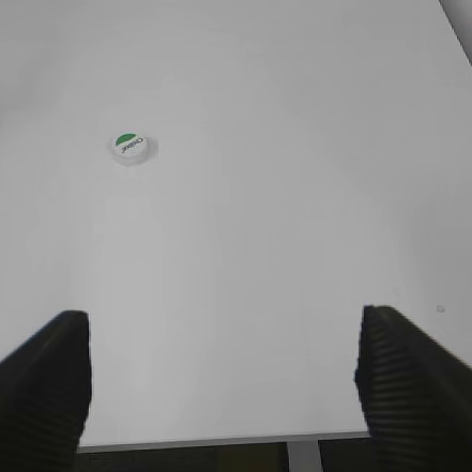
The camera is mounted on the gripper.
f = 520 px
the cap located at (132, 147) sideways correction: 7.7 centimetres to the left
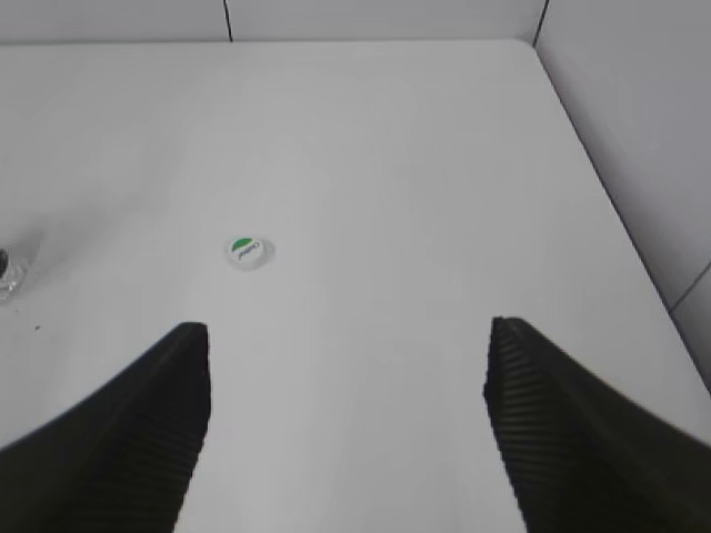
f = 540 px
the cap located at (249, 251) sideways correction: 8.4 centimetres to the left
